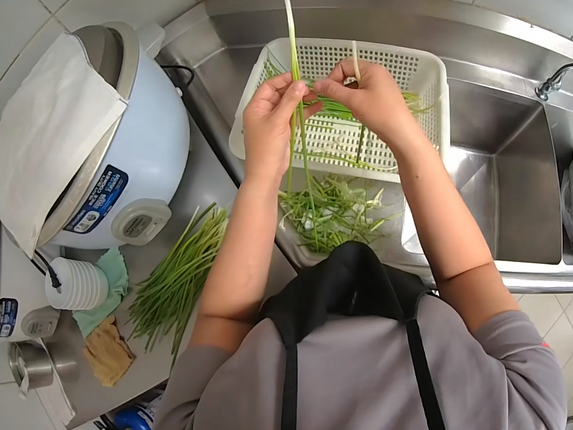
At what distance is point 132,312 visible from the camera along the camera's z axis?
0.550m

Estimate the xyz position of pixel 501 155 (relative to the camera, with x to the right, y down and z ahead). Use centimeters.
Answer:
(74.1, -20.3, 80.4)

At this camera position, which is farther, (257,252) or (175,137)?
(175,137)

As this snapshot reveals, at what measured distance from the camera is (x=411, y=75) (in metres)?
0.547

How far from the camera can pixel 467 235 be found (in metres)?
0.303

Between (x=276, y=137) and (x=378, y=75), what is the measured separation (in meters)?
0.125

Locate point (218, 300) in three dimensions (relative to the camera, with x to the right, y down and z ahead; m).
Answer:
(-0.086, 0.107, 0.350)

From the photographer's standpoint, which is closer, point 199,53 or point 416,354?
point 416,354

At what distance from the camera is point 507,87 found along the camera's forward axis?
1.787 ft

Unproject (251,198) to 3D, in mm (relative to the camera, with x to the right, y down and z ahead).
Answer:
(-38, -18, 325)

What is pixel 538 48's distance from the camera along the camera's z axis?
0.473 metres

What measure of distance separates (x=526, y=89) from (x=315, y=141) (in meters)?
0.598

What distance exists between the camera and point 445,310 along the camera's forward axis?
9.61 inches

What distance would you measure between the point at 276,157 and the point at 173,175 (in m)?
0.310

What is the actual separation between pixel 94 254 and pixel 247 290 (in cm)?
49.8

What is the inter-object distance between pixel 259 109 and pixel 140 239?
0.365 metres

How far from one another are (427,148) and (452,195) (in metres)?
0.068

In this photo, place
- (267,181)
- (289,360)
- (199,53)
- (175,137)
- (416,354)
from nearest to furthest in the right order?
(416,354) → (289,360) → (267,181) → (175,137) → (199,53)

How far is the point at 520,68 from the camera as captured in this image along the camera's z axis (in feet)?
1.764

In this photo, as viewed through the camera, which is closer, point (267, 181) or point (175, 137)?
point (267, 181)

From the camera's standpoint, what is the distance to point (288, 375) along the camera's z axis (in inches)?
8.73

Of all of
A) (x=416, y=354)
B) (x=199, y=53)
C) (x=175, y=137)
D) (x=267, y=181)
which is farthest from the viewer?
(x=199, y=53)

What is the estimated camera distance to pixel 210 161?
2.304 feet
